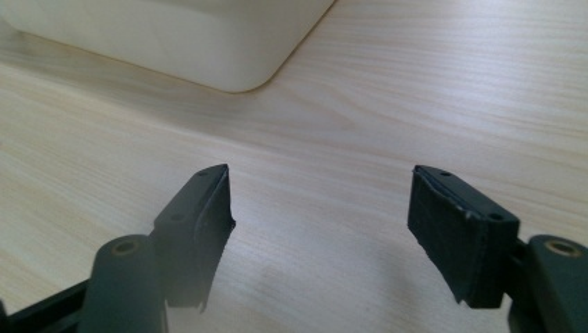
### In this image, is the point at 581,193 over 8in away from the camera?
no

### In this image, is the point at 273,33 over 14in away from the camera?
no

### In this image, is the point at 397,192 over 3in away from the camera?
yes

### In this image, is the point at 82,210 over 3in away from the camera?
yes

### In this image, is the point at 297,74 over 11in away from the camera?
no

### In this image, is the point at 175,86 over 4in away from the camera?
yes

